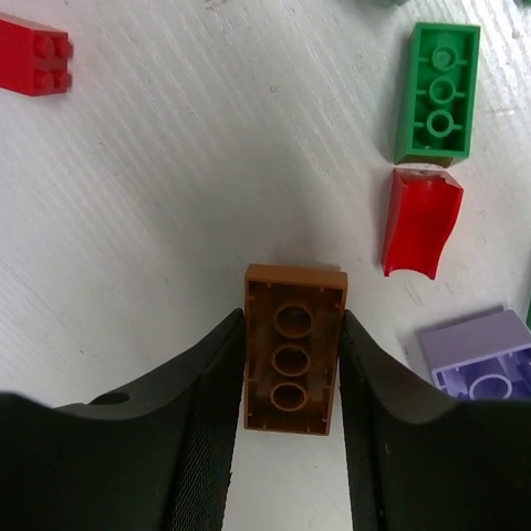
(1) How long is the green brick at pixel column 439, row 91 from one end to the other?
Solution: 3.3 cm
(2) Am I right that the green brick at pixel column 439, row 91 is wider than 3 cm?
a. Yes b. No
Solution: b.
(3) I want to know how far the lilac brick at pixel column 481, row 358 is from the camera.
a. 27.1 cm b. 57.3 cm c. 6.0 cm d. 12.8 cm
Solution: d.
